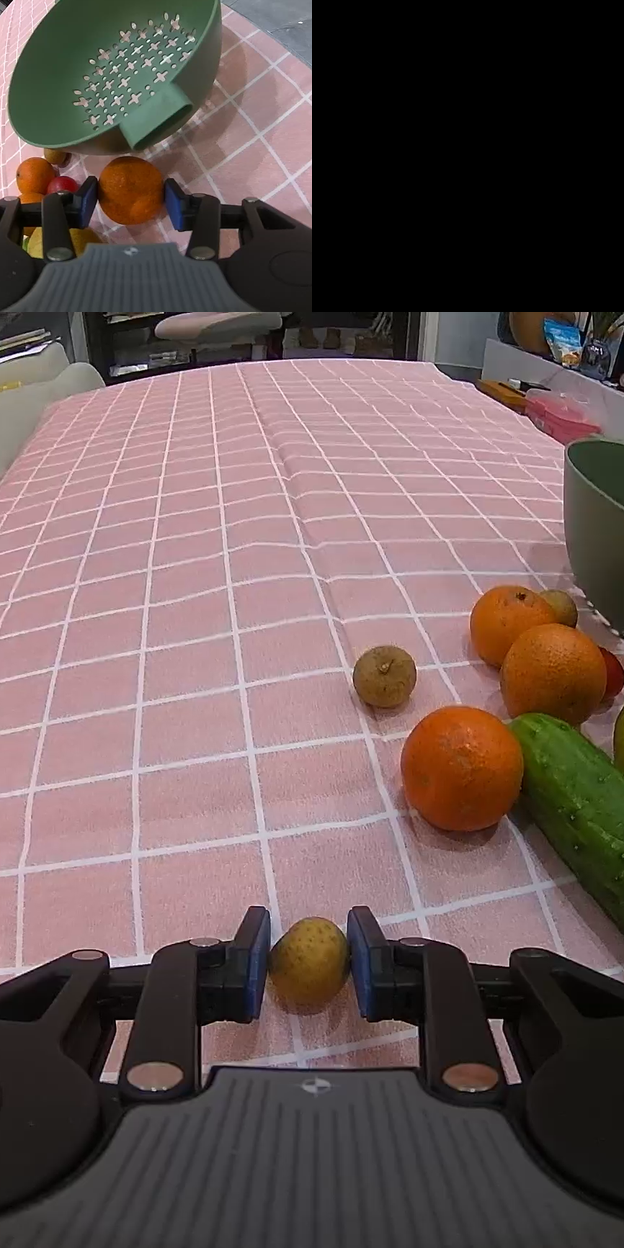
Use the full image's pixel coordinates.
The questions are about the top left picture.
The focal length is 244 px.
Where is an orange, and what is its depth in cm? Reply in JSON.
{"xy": [130, 190], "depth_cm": 12.9}
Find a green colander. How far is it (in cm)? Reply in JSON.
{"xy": [102, 53], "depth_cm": 27.2}
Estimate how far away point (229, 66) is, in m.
0.19
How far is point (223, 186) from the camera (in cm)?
15.4
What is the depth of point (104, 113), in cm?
23.8
